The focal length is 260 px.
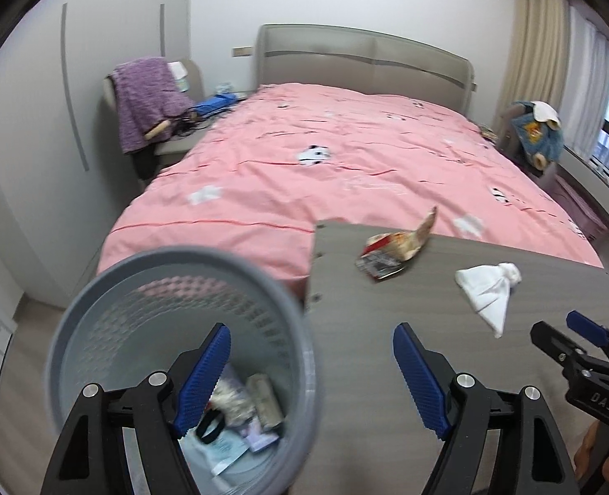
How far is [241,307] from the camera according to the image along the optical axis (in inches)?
10.50

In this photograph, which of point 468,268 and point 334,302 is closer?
point 334,302

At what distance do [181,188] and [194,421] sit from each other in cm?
55.7

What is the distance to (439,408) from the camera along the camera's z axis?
0.058 m

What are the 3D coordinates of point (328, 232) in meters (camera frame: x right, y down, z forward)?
(0.029, -0.018, 0.310)

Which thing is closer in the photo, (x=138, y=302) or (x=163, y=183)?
(x=138, y=302)

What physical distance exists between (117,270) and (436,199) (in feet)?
1.954

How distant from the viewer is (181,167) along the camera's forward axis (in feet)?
2.109

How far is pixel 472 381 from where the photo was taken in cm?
6.3

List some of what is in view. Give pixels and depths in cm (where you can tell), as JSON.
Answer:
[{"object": "white tissue", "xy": [488, 289], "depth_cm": 24.2}, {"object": "blue garment", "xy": [534, 134]}, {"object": "grey wooden table", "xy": [389, 360]}, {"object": "grey perforated trash basket", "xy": [145, 283], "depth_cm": 24.8}, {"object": "crumpled snack wrapper", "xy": [395, 250], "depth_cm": 25.4}, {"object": "purple blanket", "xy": [145, 96], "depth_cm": 81.4}]

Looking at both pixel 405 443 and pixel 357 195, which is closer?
pixel 405 443

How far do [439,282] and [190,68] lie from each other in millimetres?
2016

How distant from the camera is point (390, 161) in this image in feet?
2.103

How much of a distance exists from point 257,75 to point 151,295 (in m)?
2.140

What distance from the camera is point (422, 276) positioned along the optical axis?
0.264 meters

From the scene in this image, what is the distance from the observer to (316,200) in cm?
50.0

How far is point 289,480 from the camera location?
106 millimetres

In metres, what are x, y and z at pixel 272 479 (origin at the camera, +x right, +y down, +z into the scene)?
(-0.020, 0.135, 0.102)
